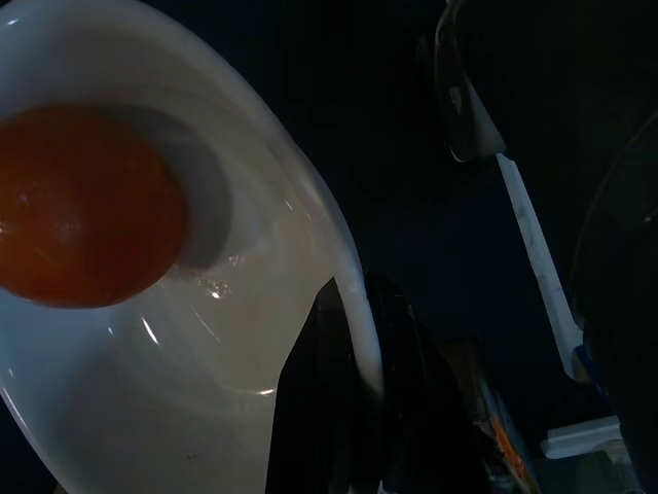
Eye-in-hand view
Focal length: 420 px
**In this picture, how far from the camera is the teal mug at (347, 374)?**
This image doesn't seem to have a teal mug in it.

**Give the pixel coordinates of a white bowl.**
(257, 329)

